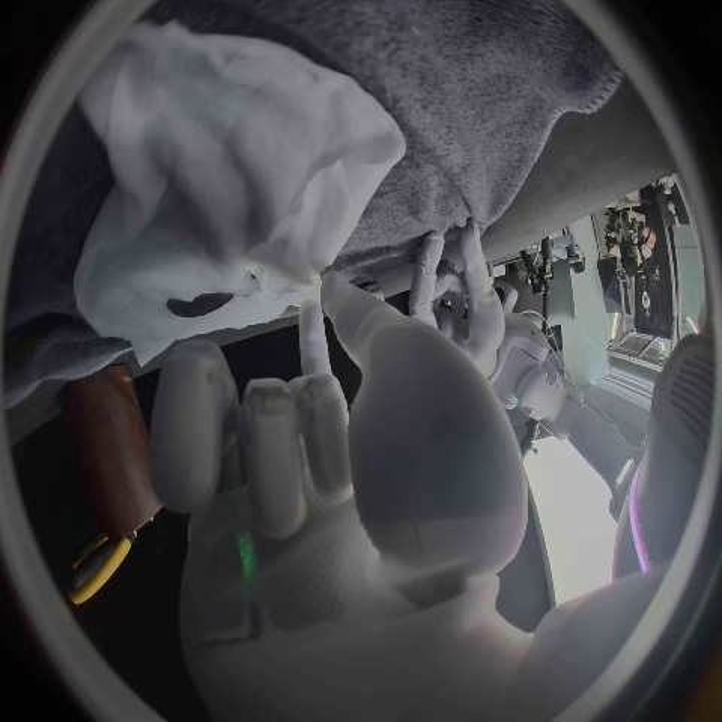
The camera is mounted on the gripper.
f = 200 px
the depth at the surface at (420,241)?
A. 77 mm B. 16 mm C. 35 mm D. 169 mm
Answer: D
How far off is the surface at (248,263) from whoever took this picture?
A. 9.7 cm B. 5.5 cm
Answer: A
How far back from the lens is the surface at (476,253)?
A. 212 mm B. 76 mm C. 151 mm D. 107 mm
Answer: C
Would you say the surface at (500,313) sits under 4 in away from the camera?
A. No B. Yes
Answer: A
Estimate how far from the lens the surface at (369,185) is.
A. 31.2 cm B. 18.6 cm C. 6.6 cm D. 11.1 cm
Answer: C
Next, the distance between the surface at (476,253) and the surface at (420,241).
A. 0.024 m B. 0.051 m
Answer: B
